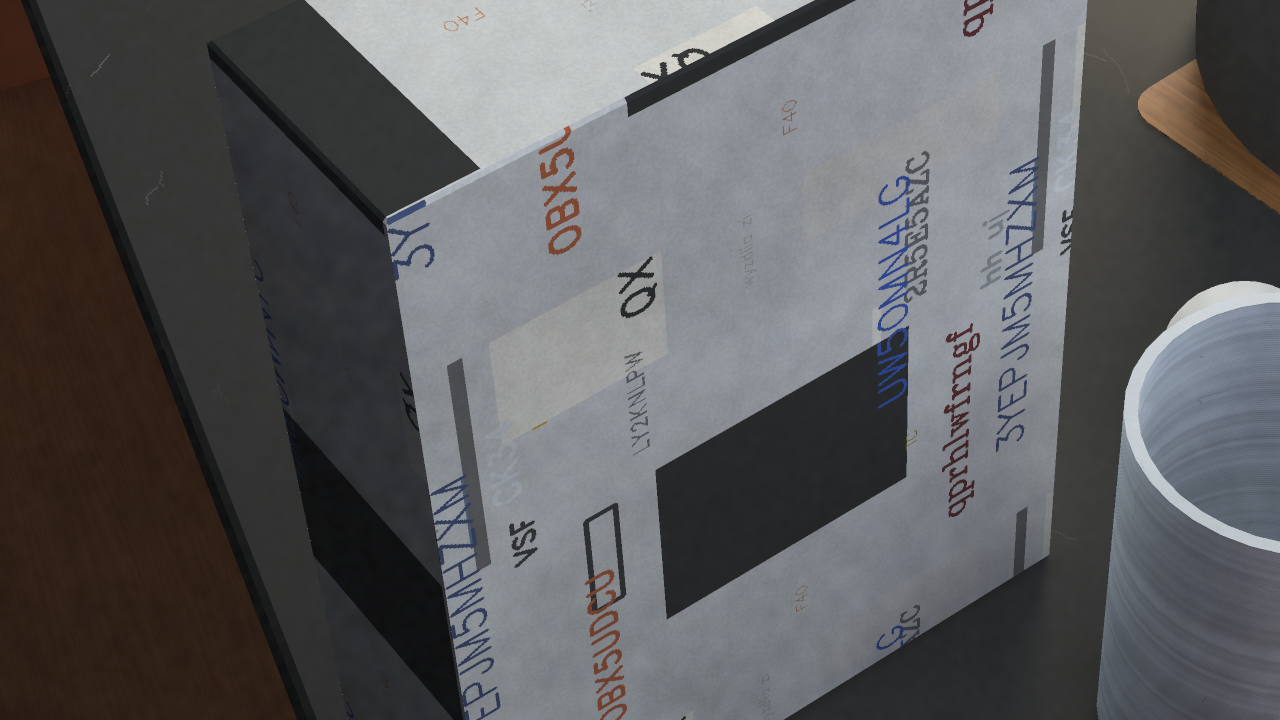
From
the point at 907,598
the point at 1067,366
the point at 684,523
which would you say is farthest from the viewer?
the point at 1067,366

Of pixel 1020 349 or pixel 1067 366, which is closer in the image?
pixel 1020 349

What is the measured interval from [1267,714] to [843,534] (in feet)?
0.33

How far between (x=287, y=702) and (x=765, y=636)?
0.96 metres

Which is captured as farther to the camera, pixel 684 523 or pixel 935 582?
pixel 935 582

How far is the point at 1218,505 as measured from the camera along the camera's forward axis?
69.2 centimetres

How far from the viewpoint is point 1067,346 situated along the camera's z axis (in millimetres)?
779

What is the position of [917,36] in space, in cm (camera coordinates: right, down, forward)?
(5.4, -6.3, 57.6)

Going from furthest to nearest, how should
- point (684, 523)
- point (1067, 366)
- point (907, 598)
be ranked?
1. point (1067, 366)
2. point (907, 598)
3. point (684, 523)

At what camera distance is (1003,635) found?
713 mm

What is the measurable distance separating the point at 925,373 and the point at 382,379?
0.14 m

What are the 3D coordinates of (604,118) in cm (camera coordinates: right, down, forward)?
(-0.6, -4.4, 53.5)

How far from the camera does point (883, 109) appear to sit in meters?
0.58

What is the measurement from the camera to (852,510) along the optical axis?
66.3 centimetres

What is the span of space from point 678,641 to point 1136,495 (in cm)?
10.6

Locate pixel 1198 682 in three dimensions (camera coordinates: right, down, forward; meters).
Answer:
(0.120, 0.069, 0.636)

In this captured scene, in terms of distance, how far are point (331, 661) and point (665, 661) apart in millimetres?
105

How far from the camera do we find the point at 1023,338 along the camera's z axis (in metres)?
0.66

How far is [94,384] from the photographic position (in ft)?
5.82

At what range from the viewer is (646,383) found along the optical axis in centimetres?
58.9

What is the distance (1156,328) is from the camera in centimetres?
78.2

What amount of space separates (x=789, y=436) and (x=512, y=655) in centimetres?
7.5

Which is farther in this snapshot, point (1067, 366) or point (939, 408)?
point (1067, 366)
